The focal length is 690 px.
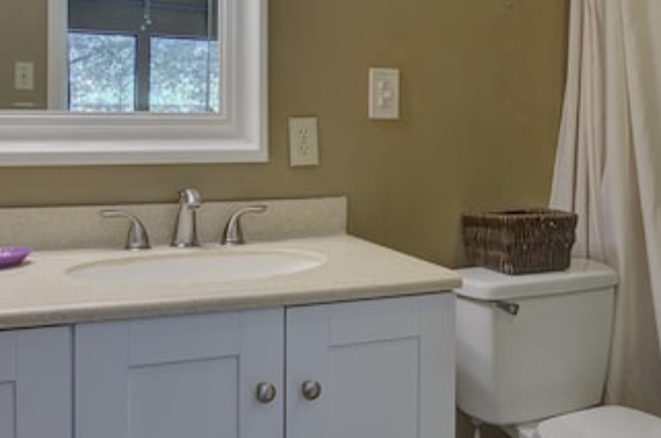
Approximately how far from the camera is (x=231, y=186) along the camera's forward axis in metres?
1.63

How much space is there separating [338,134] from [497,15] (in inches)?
22.3

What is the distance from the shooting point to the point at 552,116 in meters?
1.92

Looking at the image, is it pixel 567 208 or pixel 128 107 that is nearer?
pixel 128 107

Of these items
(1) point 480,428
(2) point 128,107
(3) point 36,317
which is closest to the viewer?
(3) point 36,317

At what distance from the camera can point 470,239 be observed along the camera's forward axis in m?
1.79

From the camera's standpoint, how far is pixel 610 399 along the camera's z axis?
1791mm

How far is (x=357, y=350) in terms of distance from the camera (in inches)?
46.8

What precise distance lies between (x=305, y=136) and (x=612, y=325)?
0.90 m

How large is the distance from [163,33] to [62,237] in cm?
51

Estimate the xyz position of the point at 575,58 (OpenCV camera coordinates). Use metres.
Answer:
(0.68, -0.44, 1.86)

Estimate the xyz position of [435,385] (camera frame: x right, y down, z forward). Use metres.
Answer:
(0.19, 0.30, 1.24)

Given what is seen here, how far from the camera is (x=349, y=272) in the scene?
4.19 ft

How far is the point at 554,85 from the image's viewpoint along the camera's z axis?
1.92 m

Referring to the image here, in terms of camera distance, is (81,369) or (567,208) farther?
(567,208)

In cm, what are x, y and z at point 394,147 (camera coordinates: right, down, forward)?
(17, -19, 177)

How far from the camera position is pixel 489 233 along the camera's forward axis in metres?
1.70

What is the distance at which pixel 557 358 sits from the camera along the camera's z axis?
1.63 m

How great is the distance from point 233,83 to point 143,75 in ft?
0.67

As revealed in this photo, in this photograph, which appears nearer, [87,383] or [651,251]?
[87,383]

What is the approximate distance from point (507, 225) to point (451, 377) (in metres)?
0.51

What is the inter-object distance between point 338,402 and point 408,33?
38.9 inches

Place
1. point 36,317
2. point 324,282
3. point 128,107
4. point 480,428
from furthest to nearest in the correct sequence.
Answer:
point 480,428
point 128,107
point 324,282
point 36,317
